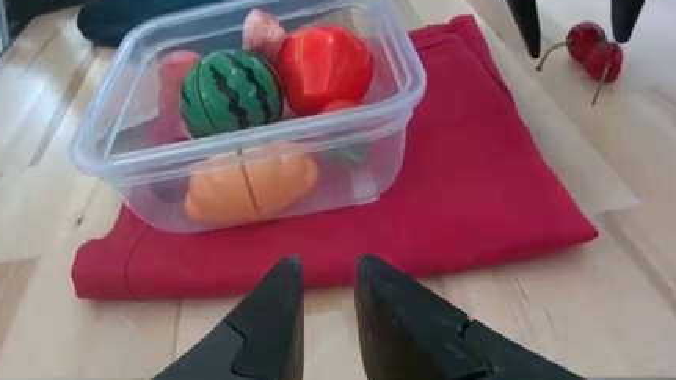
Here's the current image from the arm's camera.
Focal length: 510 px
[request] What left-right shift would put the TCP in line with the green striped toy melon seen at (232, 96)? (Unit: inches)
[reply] Estimate: 1.4 in to the left.
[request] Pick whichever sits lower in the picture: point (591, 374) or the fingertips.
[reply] Point (591, 374) is lower in the picture.
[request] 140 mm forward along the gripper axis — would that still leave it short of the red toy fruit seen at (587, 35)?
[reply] Yes.
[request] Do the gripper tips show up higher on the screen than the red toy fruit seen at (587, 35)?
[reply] No.
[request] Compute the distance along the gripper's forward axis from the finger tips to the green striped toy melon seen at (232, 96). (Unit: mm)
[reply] I'd say 186 mm.
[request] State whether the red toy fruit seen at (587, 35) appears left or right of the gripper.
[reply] right
